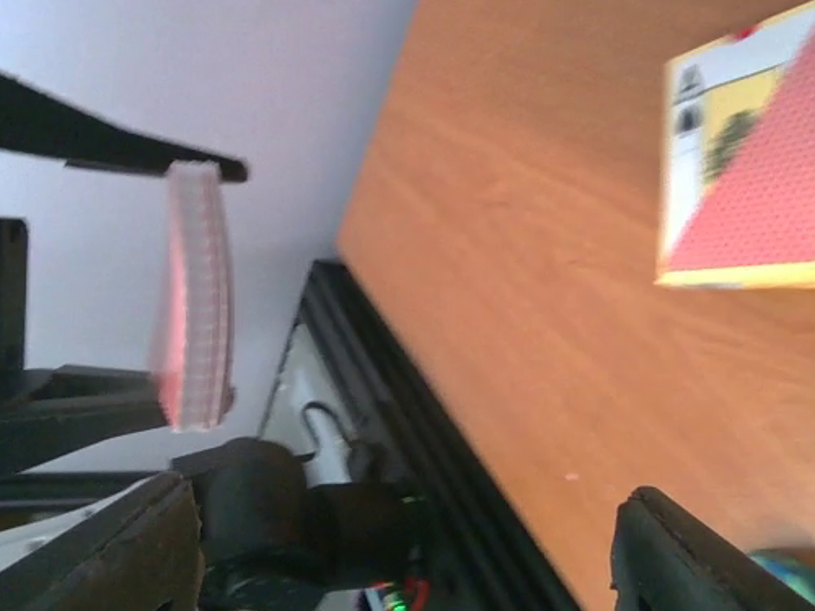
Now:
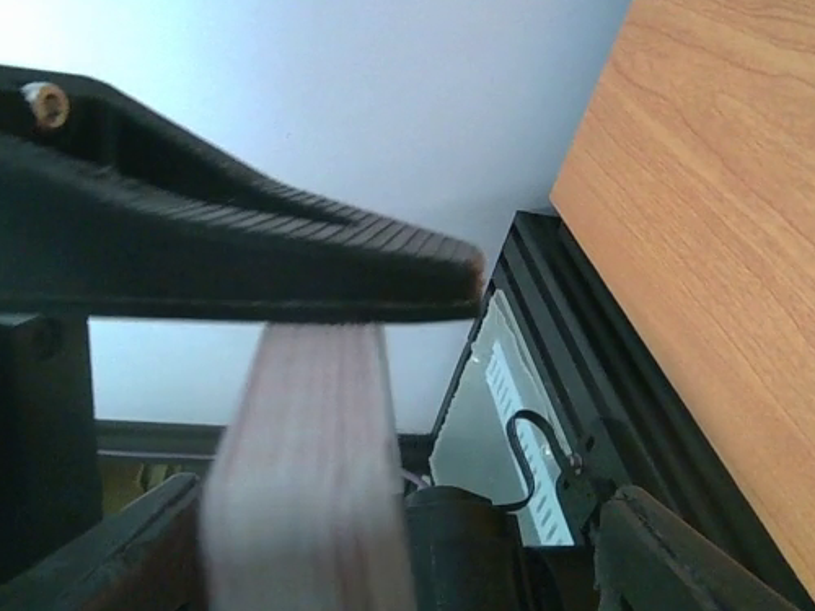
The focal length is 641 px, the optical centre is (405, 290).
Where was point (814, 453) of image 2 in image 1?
[489, 381]
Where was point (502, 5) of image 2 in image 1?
[295, 99]
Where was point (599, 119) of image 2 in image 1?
[368, 184]
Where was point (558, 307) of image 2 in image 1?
[344, 328]
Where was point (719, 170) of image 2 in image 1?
[437, 212]
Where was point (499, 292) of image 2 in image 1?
[302, 326]
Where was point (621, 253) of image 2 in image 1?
[384, 278]
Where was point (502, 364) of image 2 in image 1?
[302, 382]
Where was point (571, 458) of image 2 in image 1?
[351, 432]
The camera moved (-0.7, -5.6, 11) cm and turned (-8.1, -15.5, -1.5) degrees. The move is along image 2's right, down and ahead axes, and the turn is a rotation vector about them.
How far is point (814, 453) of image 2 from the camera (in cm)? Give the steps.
Same point in image 1: (489, 381)
Lens distortion: small
Without the rotation = (489, 381) rotated by (8.1, 15.5, 1.5) degrees = (673, 297)
Shift in y = 297 - 453 = -156 px
Pixels from centre = 297 - 290 = 7 px
Depth = (focal length * move down - pixels from centre * move ahead) / shift = (641 * (-5.6) - 7 * 11) / (-156) = (-3589.6 - 77) / (-156) = -3666.6 / (-156) = 23.5 cm
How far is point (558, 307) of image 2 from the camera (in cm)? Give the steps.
Same point in image 1: (344, 328)
Lens distortion: small
Without the rotation = (344, 328) rotated by (8.1, 15.5, 1.5) degrees = (519, 237)
Shift in y = 237 - 307 = -70 px
Pixels from centre = 237 - 290 = -53 px
Depth = (focal length * move down - pixels from centre * move ahead) / shift = (641 * (-5.6) - (-53) * 11) / (-70) = (-3589.6 - (-583)) / (-70) = -3006.6 / (-70) = 43.0 cm
